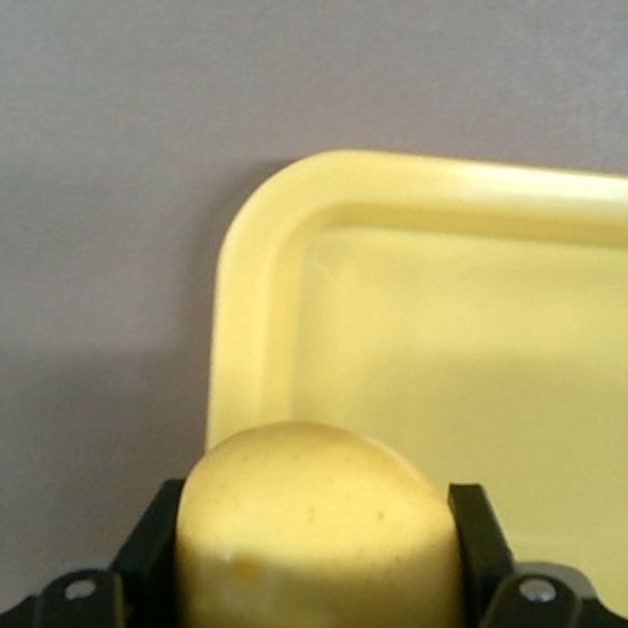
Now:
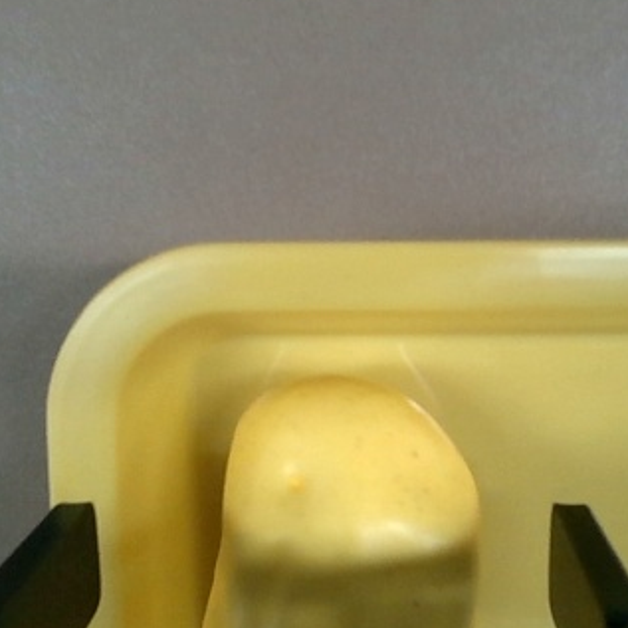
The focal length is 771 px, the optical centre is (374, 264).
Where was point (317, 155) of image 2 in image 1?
[415, 91]
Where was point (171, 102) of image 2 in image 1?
[305, 35]
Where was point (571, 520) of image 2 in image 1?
on the gripper
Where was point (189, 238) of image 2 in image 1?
[308, 146]
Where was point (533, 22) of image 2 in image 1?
[588, 7]
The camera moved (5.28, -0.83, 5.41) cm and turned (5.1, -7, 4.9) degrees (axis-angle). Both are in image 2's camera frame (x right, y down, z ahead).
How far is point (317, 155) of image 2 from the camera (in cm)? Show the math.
Match in image 1: (415, 91)
Lens distortion: small
Corrected for the turn = (415, 91) rotated by (-5.1, 7, -4.9) degrees = (497, 153)
Parallax in x = 497 - 317 = 180 px
Pixels from centre = 497 - 374 = 123 px
Depth = (focal length · move right - pixels from centre · move ahead) / parallax = (771 · 5.28 - 123 · 5.41) / 180 = (4070.88 - 665.43) / 180 = 3405.45 / 180 = 18.9 cm
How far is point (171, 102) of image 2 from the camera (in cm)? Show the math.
Match in image 1: (305, 35)
Lens distortion: small
Corrected for the turn = (305, 35) rotated by (-5.1, 7, -4.9) degrees = (384, 111)
Parallax in x = 384 - 171 = 213 px
Pixels from centre = 384 - 374 = 10 px
Depth = (focal length · move right - pixels from centre · move ahead) / parallax = (771 · 5.28 - 10 · 5.41) / 213 = (4070.88 - 54.1) / 213 = 4016.78 / 213 = 18.9 cm
